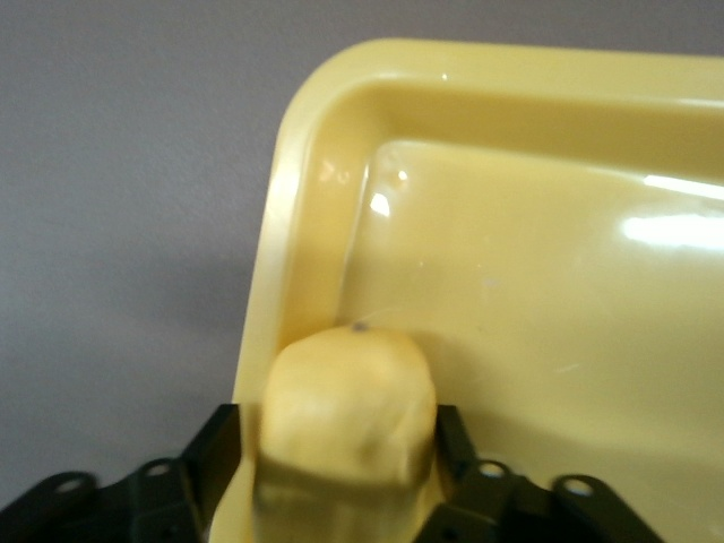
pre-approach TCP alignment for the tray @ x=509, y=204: right 63 mm, up 89 mm
